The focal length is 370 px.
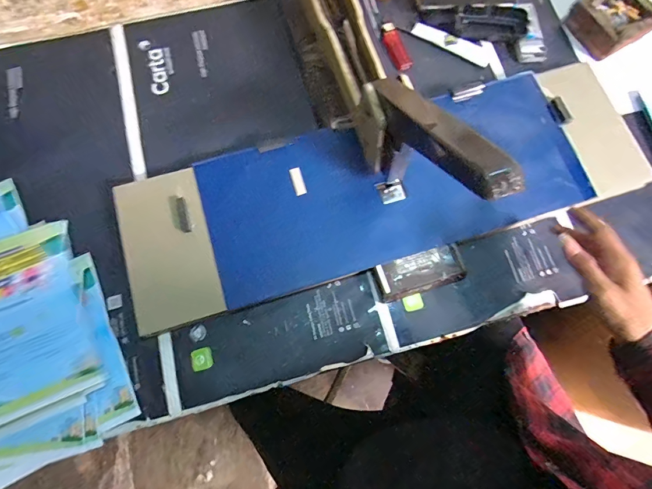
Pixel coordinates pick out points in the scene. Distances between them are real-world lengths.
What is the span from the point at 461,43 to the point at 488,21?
0.182 ft

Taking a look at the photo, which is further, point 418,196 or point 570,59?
point 570,59

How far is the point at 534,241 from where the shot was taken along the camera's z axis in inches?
19.82

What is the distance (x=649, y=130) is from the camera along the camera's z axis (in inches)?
21.02

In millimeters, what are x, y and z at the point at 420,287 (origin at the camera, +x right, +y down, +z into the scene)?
(124, 57, 477)

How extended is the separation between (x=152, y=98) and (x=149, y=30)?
136 millimetres

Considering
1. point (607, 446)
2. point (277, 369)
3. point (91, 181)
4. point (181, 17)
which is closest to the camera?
point (277, 369)

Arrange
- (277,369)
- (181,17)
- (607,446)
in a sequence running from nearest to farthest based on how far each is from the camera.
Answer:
1. (277,369)
2. (181,17)
3. (607,446)

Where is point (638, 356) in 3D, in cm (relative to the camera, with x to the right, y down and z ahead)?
(30.5, 10.9, 35.0)

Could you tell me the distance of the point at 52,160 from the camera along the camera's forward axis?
1.807 feet

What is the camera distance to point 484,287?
495 millimetres

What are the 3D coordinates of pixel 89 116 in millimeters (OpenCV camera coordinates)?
(-363, -197, 573)

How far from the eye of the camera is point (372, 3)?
0.60 meters

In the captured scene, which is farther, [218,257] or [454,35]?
[454,35]

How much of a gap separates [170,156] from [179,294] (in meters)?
0.21

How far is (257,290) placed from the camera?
490 mm

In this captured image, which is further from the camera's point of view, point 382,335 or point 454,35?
point 454,35

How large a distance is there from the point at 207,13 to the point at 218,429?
3.654 feet

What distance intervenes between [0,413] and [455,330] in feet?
1.80

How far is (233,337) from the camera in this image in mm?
477

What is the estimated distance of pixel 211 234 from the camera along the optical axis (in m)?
0.49

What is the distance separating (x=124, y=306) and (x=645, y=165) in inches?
29.33

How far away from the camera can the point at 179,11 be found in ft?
2.04
